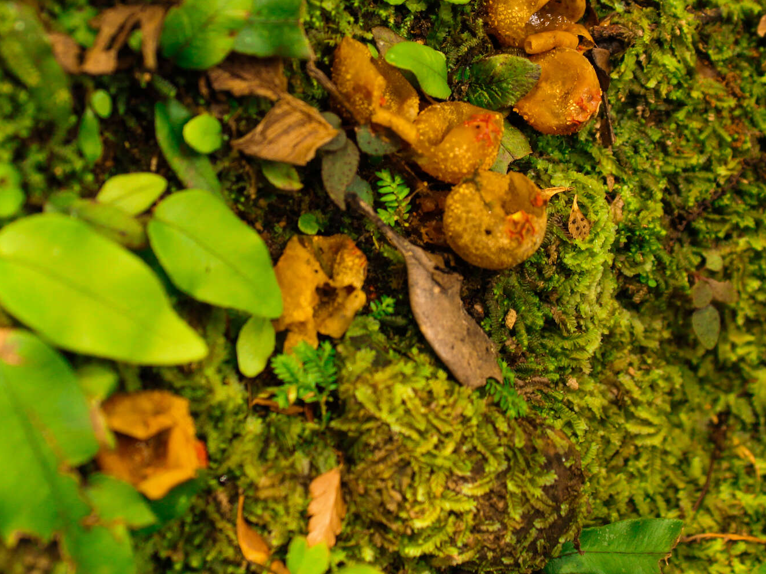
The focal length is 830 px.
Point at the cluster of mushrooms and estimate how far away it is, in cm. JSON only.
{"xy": [476, 130], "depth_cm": 15.8}
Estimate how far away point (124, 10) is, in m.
0.136
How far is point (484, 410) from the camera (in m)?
0.160
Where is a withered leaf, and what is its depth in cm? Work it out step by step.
Pixel: (443, 311)
Edge pixels: (356, 198), (486, 379)
Size in pixels = √((486 − 356)² + (379 − 198)²) = 223 px
Real size ≈ 4.4 cm
Distance from the camera = focal length × real size / size in pixels = 830 × 4.4 / 223 = 16.4 cm
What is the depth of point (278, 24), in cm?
14.2
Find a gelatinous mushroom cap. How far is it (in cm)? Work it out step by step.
Pixel: (495, 219)
Edge pixels: (445, 233), (545, 206)
Size in pixels = √((545 − 445)² + (233 − 206)²) = 104 px
Real size ≈ 2.0 cm
Distance from the camera = focal length × real size / size in pixels = 830 × 2.0 / 104 = 16.0 cm
